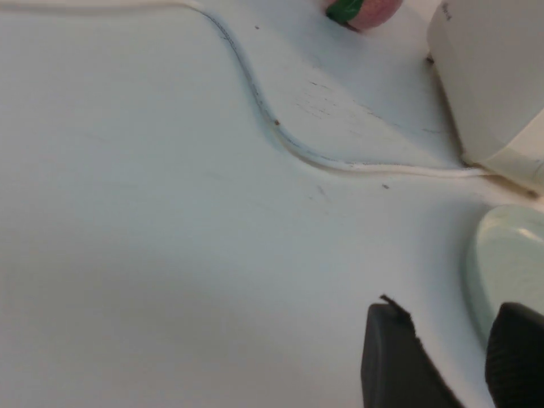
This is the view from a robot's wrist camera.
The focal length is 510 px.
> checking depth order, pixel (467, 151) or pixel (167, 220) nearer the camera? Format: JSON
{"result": "pixel (167, 220)"}
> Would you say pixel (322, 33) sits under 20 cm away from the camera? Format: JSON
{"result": false}
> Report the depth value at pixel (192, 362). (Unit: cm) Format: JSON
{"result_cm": 19.8}
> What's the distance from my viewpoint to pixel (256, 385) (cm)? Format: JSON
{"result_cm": 20.9}
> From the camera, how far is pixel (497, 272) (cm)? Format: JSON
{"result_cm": 32.4}
